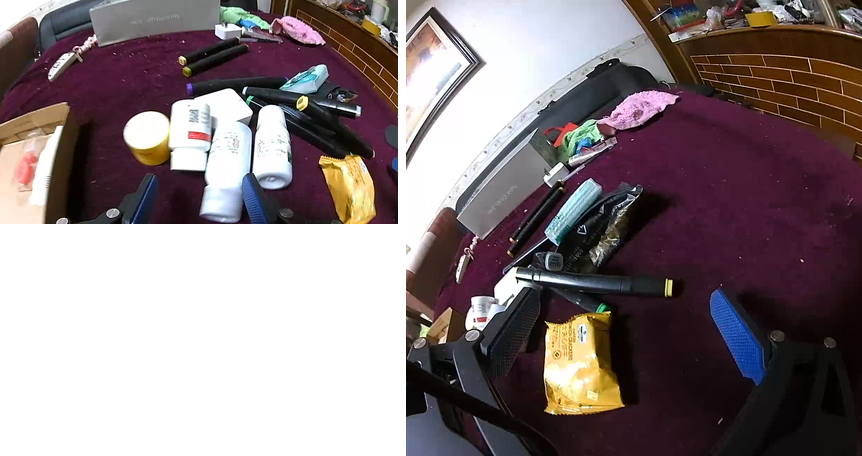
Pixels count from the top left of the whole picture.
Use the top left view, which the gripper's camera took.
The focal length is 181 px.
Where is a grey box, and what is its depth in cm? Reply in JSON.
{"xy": [156, 15], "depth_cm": 32.1}
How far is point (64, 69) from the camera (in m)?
0.290
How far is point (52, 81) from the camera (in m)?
0.270
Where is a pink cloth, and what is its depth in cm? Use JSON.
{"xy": [298, 28], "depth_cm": 34.8}
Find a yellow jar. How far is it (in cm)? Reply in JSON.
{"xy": [147, 138], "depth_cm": 14.4}
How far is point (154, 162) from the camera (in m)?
0.159
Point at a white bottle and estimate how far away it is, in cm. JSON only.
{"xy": [225, 168], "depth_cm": 12.7}
